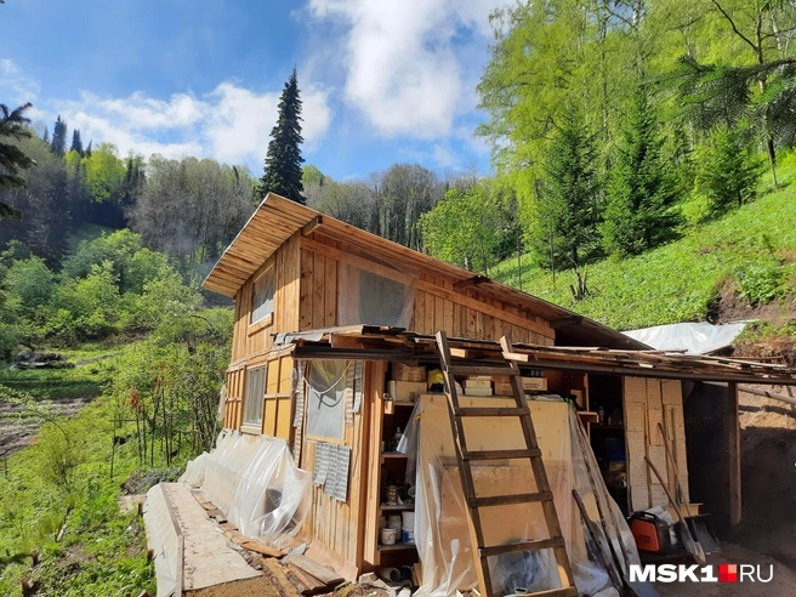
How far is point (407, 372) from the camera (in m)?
5.223
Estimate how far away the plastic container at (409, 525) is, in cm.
498.8
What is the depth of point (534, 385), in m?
5.875
